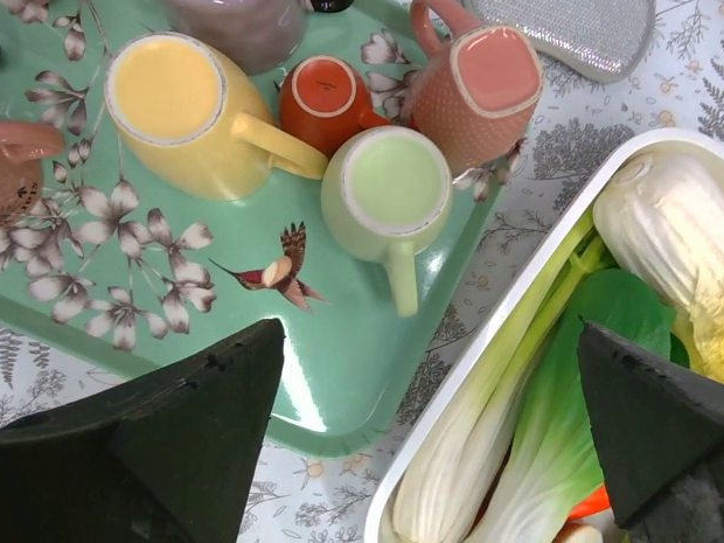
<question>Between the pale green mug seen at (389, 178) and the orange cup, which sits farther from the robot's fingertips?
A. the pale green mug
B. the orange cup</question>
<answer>B. the orange cup</answer>
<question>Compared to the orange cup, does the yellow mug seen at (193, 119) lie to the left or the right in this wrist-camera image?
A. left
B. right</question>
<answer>A. left</answer>
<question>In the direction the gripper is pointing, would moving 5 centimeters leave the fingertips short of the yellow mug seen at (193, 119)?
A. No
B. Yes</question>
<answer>B. Yes</answer>
